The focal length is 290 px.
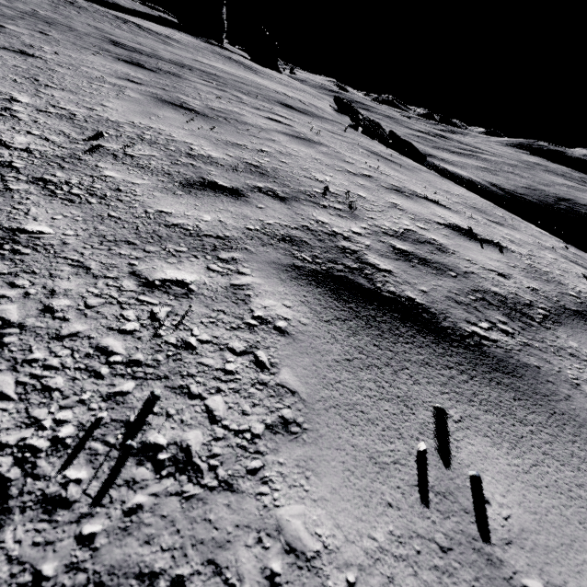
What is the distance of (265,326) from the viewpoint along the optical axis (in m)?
1.05

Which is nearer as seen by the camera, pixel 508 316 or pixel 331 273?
pixel 331 273

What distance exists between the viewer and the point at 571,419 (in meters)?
1.09

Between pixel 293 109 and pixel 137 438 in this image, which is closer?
pixel 137 438

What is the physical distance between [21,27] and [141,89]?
5.30 metres

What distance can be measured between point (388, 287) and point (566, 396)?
83cm

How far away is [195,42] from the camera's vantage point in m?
29.4

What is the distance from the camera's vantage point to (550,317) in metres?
1.76

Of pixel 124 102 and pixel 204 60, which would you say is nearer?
pixel 124 102

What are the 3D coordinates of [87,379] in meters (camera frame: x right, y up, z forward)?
(-0.51, -0.21, 0.73)

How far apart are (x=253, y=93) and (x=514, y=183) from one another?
288 feet

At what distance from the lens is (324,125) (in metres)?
7.71

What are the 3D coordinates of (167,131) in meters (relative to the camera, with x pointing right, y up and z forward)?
(-1.20, 1.55, 2.81)

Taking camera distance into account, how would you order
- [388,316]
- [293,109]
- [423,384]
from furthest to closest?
[293,109]
[388,316]
[423,384]

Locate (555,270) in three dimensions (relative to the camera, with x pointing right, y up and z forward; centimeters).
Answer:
(235, 20, 265)

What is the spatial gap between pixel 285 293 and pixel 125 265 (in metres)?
0.62

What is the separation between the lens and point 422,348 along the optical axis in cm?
119

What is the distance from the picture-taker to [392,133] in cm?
1306

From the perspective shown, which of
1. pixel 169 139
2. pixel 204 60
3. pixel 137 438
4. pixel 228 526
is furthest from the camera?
pixel 204 60

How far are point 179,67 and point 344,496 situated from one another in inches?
464

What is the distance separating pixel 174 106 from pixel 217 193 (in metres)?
2.86

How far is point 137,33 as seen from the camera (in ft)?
62.1

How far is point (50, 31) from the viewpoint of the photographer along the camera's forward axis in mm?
7269
